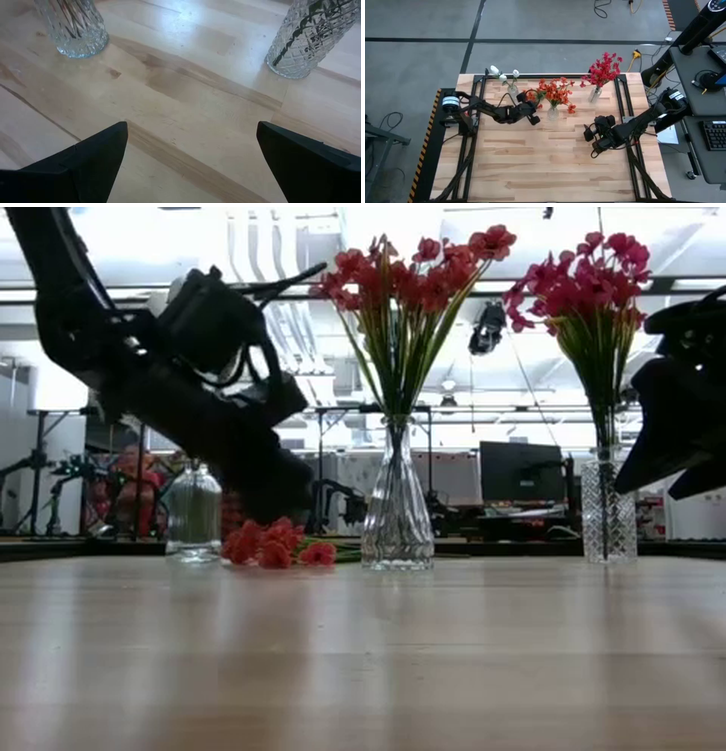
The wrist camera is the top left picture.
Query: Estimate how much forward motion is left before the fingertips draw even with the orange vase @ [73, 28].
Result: 129mm or so.
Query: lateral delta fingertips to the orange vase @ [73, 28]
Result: Should be 133mm left.
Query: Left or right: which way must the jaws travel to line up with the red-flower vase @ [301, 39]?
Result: Easy: right.
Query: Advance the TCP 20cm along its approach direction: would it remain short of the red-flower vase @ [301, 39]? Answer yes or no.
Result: No
